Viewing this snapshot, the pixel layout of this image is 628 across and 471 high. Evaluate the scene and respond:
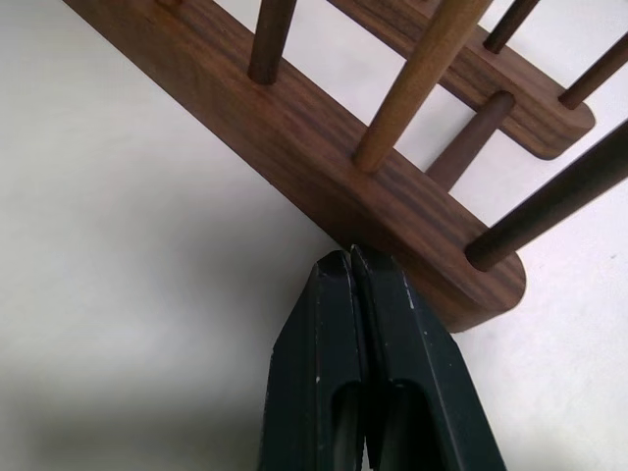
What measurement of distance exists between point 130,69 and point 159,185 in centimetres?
4.6

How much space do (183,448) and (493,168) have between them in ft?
0.47

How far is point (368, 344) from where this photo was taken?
64 millimetres

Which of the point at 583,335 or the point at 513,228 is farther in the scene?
the point at 583,335

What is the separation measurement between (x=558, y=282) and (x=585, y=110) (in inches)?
3.40

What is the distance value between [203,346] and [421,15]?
0.15m

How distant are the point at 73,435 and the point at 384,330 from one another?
63mm

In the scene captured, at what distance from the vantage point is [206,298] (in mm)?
93

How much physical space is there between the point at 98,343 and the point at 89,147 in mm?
54

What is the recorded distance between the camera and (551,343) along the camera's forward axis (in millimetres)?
112

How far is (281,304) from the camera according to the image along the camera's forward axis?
96 mm

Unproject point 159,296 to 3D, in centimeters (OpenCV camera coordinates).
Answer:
(-3.5, 1.4, 9.0)

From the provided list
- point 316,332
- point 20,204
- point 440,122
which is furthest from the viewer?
point 440,122

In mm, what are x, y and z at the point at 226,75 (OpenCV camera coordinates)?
(-23, -44, 105)

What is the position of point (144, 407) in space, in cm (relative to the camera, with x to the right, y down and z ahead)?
(-3.4, 3.5, 7.9)

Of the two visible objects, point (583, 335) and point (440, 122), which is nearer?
point (583, 335)

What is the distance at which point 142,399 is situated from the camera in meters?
0.08

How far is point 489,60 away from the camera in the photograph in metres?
0.16

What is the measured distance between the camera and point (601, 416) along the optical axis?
0.344ft

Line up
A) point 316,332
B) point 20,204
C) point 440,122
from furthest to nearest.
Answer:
point 440,122, point 20,204, point 316,332

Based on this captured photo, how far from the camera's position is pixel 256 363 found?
0.09 m

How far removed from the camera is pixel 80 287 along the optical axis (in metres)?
0.09
